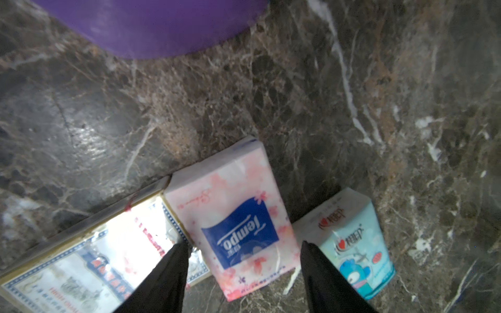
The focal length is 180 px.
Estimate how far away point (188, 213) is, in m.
0.081
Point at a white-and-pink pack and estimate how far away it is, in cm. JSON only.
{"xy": [223, 198], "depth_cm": 8.2}
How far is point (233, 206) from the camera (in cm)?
8.4
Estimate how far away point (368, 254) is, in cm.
11.2
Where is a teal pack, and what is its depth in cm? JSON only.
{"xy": [340, 226], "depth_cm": 10.7}
